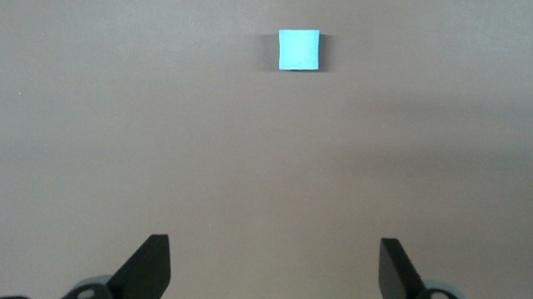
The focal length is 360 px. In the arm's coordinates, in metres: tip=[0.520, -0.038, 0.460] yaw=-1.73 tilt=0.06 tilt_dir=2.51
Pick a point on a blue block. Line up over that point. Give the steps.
Blue block: at (299, 43)
Going straight down, the gripper lands at: (299, 121)
Offset right in the picture ≈ 0.005 m
Offset up in the picture ≈ 0.126 m
Picture right, in the arm's axes = (cos(yaw), sin(yaw)) = (cos(-1.73), sin(-1.73)) = (-0.159, -0.987)
Picture up, in the arm's axes = (-sin(yaw), cos(yaw)) = (0.987, -0.159)
Move = offset right × picture right + offset up × picture up = 0.005 × (-0.159, -0.987) + 0.126 × (0.987, -0.159) = (0.124, -0.025) m
New position = tip + move = (0.520, -0.038) + (0.124, -0.025) = (0.644, -0.063) m
Length of the move = √(0.124² + (-0.025)²) = 0.126 m
Lined up to begin with (within 0.02 m)? 0.126 ≥ 0.02, so no
